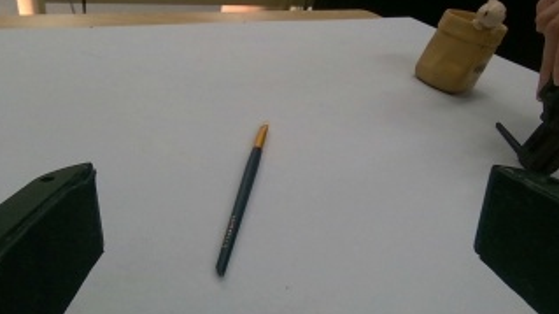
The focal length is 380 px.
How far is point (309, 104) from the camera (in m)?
0.344
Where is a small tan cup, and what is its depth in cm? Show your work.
Location: (458, 49)
Opposite edges: (437, 27), (491, 56)
Span in the image = √((491 − 437)² + (56 − 27)²) = 61 px
Actual span ≈ 6.7 cm
Distance from the camera = focal length × actual span ÷ span in the image = 380 × 6.7 ÷ 61 = 41.7 cm
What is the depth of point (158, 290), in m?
0.167
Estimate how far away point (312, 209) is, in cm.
22.9
